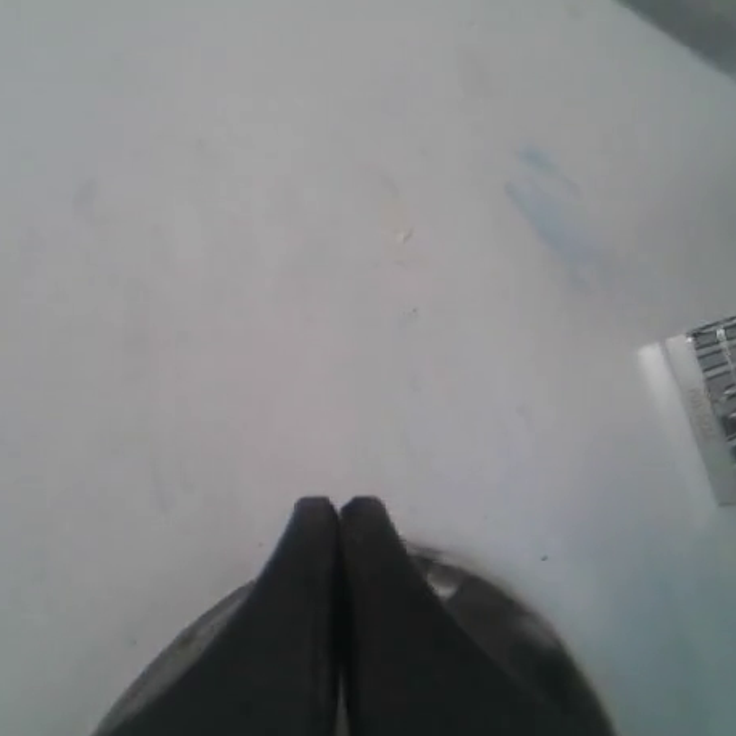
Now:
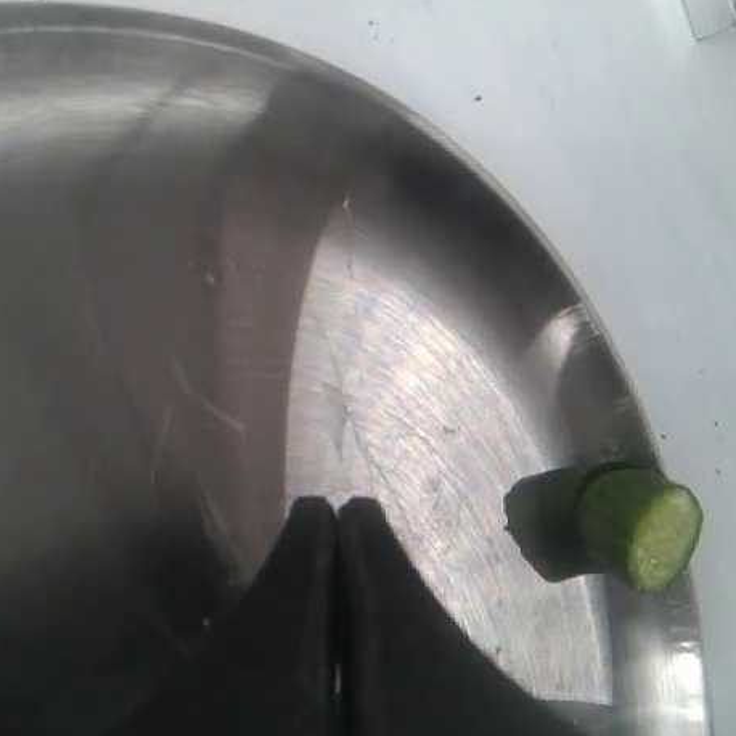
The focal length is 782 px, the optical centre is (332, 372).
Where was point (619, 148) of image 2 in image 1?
[642, 589]
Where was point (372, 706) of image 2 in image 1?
on the gripper
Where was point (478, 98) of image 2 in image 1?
[541, 559]
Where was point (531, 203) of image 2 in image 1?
[574, 626]
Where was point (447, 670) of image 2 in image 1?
on the gripper
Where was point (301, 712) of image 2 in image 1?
on the gripper
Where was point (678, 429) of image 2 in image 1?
out of view
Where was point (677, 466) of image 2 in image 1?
out of view
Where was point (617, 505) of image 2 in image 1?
out of view
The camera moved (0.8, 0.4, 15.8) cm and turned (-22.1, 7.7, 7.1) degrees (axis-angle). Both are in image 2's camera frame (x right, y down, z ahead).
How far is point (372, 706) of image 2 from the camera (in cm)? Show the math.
Same point in image 1: it moves with the camera, so can't triangulate
Depth by eye ≈ 6.7 cm
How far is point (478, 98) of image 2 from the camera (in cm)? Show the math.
Same point in image 1: (541, 559)
Lens distortion: small
Corrected for the turn = (541, 559) rotated by (22.1, -7.7, -7.1) degrees = (431, 233)
Parallax in y = 233 − 98 = 135 px
Pixels from centre = 233 − 372 = -139 px
Depth = (focal length × move down − pixels from centre × move ahead) / parallax = (782 × 0.4 − (-139) × 15.8) / 135 = (312.8 − (-2196.2)) / 135 = 2509 / 135 = 18.6 cm
